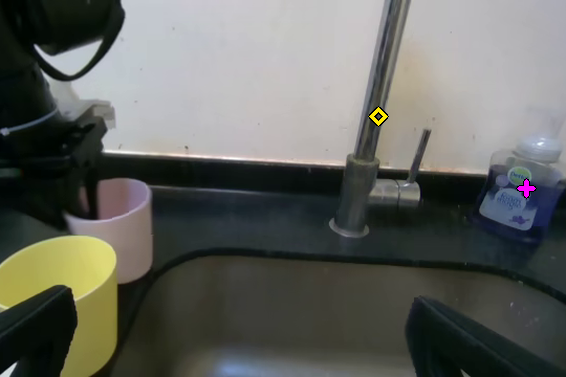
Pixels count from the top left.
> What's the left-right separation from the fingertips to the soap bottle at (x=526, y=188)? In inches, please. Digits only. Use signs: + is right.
11.8
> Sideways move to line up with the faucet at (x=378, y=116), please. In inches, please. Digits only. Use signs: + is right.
4.7
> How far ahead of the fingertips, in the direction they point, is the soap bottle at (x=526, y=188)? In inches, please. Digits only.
10.8
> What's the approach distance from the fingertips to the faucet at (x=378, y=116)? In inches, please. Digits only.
11.0
